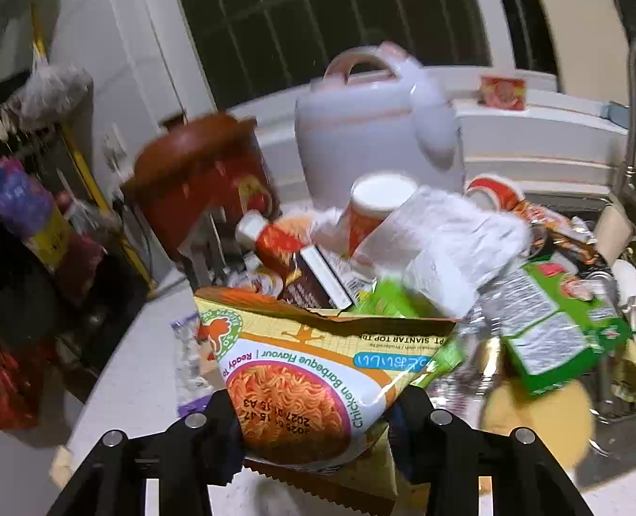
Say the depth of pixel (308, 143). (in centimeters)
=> 30.4cm
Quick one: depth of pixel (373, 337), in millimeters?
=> 95mm
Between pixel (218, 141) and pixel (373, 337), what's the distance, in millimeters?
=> 324mm
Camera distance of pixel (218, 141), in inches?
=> 12.9in
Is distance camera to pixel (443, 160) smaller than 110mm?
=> no
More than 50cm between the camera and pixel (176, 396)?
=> no
